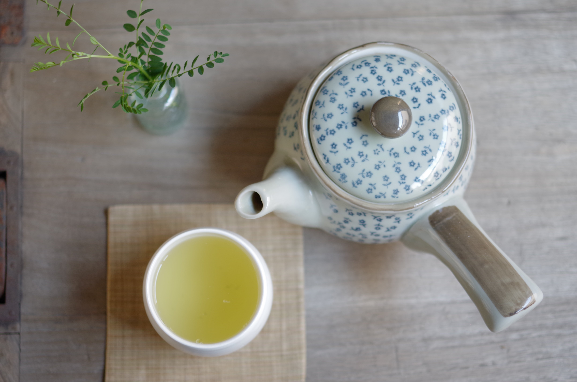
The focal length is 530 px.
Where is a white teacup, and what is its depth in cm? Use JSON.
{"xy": [236, 338], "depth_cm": 32.4}
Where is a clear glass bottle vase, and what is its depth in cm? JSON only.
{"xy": [164, 111], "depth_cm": 38.2}
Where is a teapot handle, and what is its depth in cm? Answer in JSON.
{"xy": [476, 263], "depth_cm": 30.4}
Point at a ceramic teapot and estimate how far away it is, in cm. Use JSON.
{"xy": [389, 169], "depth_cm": 30.0}
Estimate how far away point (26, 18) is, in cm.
42.5
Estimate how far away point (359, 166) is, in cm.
30.0
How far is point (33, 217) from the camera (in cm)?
40.5
